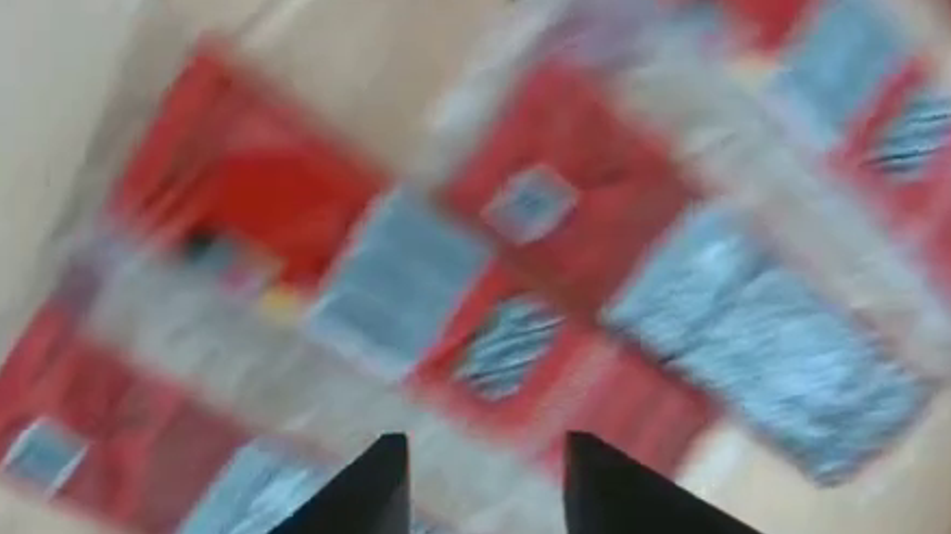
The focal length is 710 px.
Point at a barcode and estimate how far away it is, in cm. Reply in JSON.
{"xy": [48, 450], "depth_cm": 15.4}
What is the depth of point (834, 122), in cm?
18.2
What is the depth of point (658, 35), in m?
0.164
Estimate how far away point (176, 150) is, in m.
0.144
